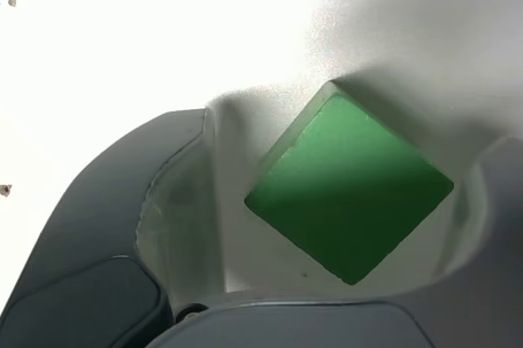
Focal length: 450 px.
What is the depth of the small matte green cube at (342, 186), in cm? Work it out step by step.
True size ≈ 4.1 cm
Edges: (288, 144), (405, 236)
Size in pixels = sqrt((405 - 288)^2 + (236 - 144)^2) = 149 px
Distance from the camera = focal length * true size / size in pixels = 450 * 4.1 / 149 = 12.4 cm
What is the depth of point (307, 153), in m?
0.124
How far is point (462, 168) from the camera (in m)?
0.150
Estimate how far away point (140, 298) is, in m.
0.068
